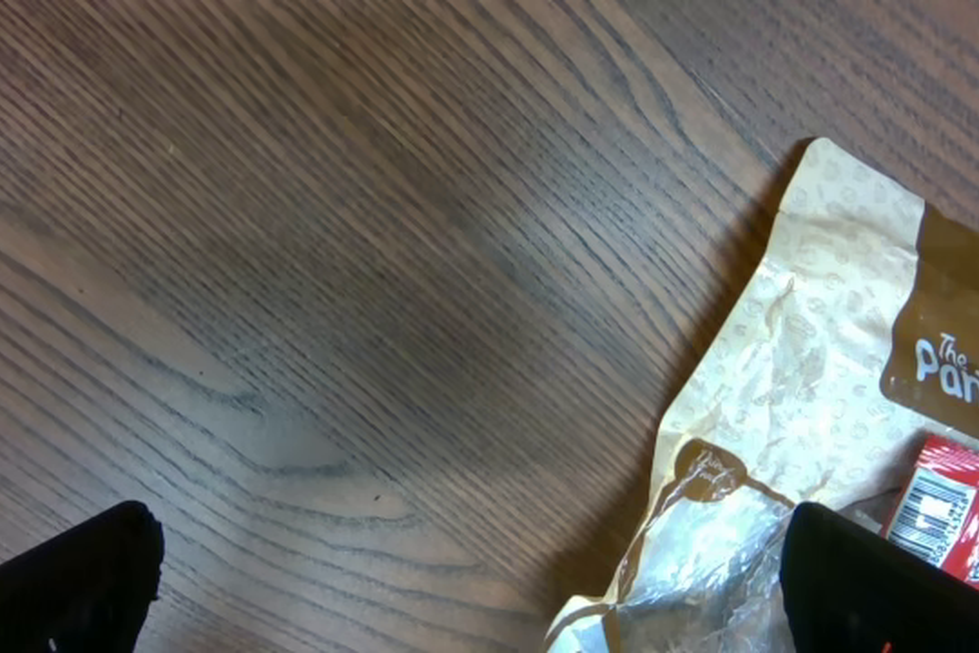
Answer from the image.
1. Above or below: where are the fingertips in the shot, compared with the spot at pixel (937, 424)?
below
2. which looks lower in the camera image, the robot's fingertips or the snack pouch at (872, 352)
the robot's fingertips
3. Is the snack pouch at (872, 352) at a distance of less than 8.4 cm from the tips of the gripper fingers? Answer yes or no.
no
